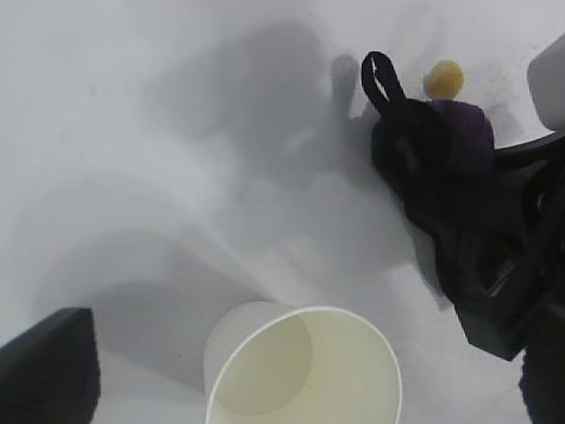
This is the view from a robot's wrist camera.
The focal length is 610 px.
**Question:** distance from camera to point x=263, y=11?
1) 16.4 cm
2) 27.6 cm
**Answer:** 2)

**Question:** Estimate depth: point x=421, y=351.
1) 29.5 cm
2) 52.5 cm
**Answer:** 1)

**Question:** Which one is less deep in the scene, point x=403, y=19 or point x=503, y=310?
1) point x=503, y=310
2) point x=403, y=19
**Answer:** 1)

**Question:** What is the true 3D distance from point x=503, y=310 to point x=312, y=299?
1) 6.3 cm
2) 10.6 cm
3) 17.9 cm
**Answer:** 2)

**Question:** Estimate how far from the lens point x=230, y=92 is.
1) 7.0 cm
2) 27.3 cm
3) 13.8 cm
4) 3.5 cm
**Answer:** 2)

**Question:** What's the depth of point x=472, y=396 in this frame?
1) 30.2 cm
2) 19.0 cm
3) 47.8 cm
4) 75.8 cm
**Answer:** 1)

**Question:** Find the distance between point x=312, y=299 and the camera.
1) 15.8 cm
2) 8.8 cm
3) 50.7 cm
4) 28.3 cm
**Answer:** 4)

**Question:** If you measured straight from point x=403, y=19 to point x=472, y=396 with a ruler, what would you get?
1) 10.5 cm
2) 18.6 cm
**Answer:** 2)

